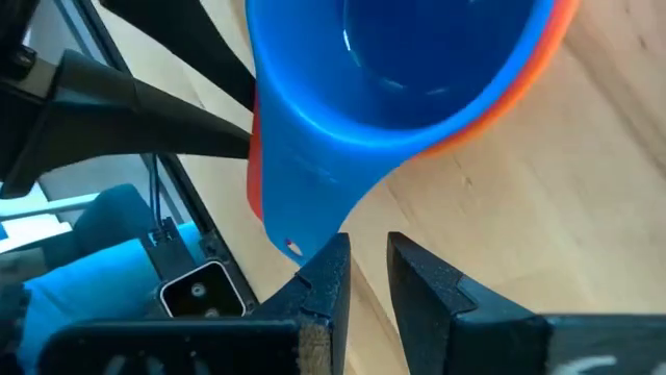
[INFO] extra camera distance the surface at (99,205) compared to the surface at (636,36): 967 mm
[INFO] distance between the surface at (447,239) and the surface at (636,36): 93 mm
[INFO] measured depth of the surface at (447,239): 150 mm
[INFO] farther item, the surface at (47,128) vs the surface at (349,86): the surface at (349,86)
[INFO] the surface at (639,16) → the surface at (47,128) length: 165 mm
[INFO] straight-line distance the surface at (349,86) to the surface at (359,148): 40 mm
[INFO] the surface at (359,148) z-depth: 87 mm
